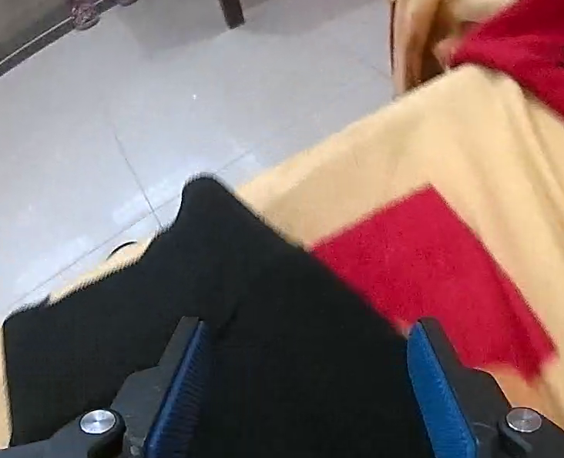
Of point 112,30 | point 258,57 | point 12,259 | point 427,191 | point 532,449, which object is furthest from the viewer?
point 112,30

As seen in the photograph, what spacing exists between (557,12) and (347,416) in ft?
0.731

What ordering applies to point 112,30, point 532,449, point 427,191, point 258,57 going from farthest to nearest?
point 112,30 → point 258,57 → point 427,191 → point 532,449

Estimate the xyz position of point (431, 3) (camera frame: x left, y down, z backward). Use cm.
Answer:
(-11.9, -18.1, -33.7)

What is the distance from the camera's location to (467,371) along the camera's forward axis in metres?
0.091

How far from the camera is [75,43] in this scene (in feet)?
5.084

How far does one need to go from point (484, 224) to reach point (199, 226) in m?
0.105

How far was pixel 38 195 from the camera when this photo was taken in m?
1.086

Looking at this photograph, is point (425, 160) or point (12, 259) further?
point (12, 259)

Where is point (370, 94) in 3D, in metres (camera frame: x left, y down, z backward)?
(-0.194, -0.297, -1.007)

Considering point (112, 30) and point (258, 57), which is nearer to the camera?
point (258, 57)

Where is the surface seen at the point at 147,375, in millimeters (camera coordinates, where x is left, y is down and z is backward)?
(28, 31, -93)

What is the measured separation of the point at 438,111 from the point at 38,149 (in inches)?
49.54

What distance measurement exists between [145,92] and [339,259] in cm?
116.9

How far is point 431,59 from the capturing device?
366 millimetres

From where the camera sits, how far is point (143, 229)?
933 mm

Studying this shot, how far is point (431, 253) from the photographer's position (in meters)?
0.169

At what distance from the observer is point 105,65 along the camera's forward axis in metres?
1.371

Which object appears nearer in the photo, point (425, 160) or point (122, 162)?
point (425, 160)

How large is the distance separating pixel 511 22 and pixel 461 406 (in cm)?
22.3

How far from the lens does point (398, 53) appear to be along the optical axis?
1.275 feet

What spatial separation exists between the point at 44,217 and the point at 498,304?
109.2 cm

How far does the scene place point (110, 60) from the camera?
1.383 m
